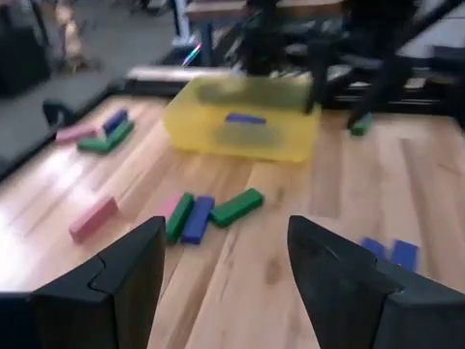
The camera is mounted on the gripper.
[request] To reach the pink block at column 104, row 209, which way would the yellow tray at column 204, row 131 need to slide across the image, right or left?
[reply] Left
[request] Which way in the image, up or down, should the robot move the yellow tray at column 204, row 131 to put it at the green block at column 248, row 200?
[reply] Down
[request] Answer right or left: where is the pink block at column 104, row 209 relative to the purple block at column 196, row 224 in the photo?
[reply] Left
